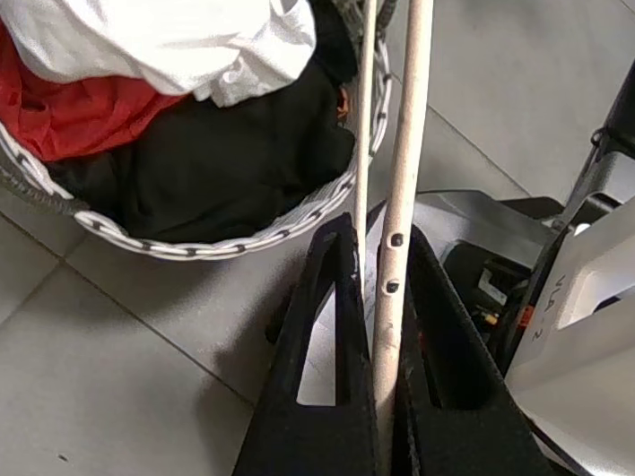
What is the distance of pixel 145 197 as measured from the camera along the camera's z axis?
48.1 centimetres

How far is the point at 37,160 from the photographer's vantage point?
48.5 centimetres

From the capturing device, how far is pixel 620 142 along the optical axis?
2.215 ft

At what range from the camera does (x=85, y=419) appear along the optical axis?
0.722 metres

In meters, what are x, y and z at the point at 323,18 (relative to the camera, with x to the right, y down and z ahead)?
(0.005, -0.223, 0.599)

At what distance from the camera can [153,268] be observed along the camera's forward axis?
80.3 centimetres

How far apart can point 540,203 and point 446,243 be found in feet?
0.624

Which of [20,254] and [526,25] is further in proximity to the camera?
[526,25]

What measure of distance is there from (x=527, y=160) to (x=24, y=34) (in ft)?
2.996

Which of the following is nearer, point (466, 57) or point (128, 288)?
point (128, 288)

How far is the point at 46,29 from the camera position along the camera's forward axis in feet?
1.343

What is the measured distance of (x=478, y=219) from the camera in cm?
71.3

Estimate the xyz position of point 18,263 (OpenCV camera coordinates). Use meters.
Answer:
(-0.384, 0.033, 0.741)

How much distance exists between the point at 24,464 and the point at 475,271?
598mm

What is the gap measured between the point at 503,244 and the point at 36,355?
59.7 cm

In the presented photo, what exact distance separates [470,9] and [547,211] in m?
0.540

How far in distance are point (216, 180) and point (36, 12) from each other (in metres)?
0.187

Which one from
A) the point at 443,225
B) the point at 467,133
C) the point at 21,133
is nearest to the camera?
the point at 21,133

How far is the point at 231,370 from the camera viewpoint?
2.634ft

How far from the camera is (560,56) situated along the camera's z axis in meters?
1.204

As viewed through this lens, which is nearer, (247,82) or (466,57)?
(247,82)

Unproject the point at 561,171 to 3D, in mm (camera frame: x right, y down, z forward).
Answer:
(469, -127, 1125)

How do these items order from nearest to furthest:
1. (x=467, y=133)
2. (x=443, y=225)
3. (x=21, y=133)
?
(x=21, y=133) → (x=443, y=225) → (x=467, y=133)
